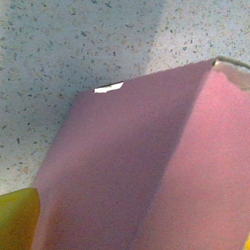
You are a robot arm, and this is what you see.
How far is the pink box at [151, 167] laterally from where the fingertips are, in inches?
right by 0.4 in

